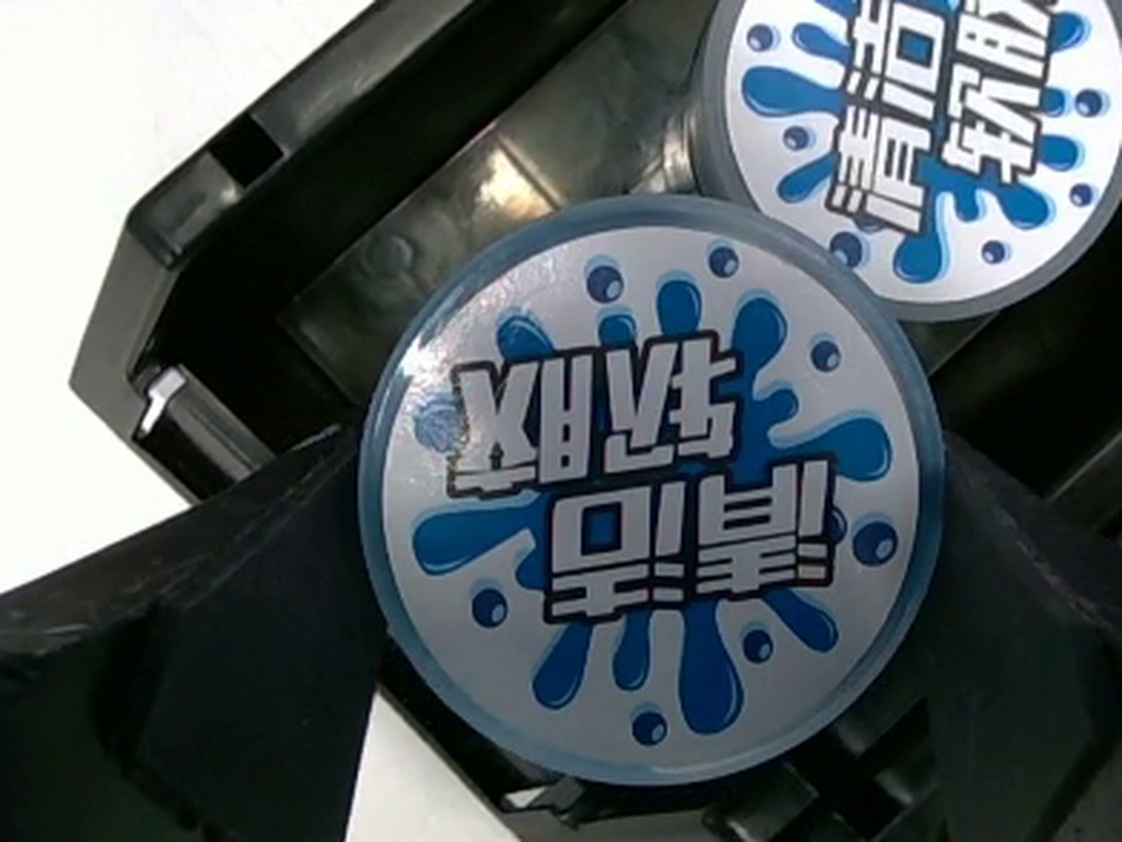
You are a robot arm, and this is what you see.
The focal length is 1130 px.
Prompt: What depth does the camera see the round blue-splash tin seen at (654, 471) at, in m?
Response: 0.119

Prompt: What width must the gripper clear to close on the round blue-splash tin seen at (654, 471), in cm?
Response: 6.1

